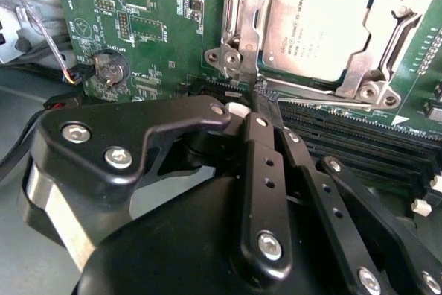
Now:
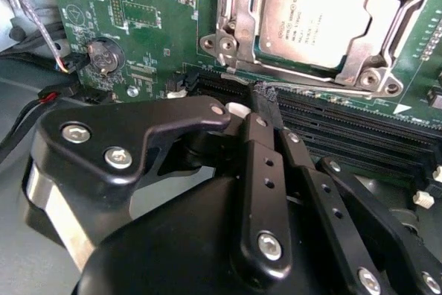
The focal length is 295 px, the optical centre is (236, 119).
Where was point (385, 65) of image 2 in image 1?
[384, 78]
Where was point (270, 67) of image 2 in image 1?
[273, 80]
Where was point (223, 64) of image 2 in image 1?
[227, 76]
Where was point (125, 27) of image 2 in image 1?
[131, 40]
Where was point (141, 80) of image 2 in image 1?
[145, 91]
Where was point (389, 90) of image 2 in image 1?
[387, 102]
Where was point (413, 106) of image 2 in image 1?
[410, 118]
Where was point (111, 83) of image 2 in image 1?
[115, 93]
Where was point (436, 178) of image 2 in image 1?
[433, 187]
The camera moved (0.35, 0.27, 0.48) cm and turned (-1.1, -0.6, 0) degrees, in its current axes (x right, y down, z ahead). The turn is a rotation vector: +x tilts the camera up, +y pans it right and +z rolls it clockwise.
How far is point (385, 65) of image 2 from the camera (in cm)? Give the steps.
In image 1: (384, 78)
Lens distortion: small
Corrected for the turn = (384, 78) rotated by (1.1, 0.6, 0) degrees = (388, 72)
Disparity in y = 72 − 65 = 7 px, too small to triangulate
Estimated depth ≈ 13.0 cm
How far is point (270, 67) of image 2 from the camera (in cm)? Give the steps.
In image 1: (273, 80)
Lens distortion: small
Corrected for the turn = (273, 80) rotated by (1.1, 0.6, 0) degrees = (276, 74)
Disparity in y = 74 − 67 = 7 px, too small to triangulate
Estimated depth ≈ 14.7 cm
